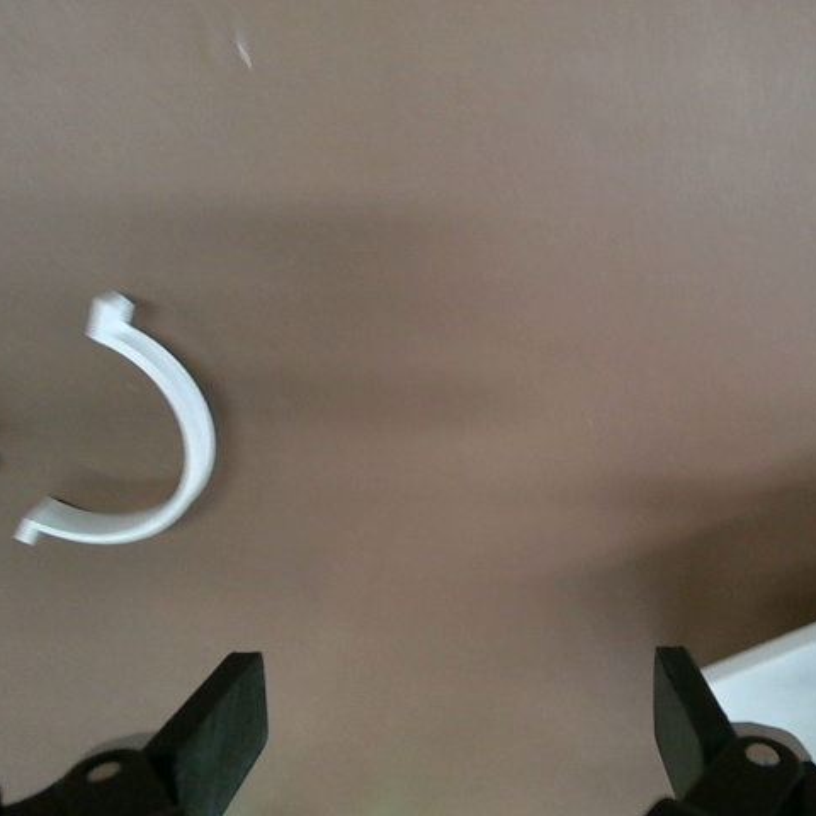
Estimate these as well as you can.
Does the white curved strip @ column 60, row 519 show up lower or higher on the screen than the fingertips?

higher

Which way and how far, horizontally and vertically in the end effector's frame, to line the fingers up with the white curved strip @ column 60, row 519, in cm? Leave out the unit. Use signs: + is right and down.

-30.3, 3.7

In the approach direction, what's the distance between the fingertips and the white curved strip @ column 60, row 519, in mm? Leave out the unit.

292

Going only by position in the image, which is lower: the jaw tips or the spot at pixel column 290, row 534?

the jaw tips

